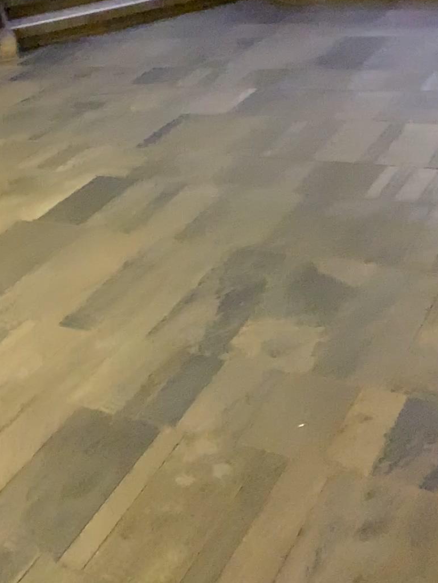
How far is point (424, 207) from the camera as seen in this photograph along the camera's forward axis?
3142mm

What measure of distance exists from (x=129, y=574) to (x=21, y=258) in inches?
61.1

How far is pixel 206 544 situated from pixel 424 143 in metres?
2.22

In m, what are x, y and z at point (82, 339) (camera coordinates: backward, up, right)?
(-2.65, -0.14, -0.40)

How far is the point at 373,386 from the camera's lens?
2310 millimetres

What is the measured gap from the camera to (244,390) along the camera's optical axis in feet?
7.71

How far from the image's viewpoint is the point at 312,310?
2651mm

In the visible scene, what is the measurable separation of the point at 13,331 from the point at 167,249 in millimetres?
622

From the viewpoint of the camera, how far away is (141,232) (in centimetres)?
322

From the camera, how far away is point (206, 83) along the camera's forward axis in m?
4.64

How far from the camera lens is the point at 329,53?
4841mm

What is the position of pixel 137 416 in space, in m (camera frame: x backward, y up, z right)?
(-2.30, -0.31, -0.20)

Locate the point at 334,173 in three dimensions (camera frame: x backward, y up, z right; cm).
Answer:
(-348, 45, 44)

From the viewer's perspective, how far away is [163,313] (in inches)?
107

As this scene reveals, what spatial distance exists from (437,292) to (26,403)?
1194 millimetres

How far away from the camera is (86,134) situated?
4200 mm
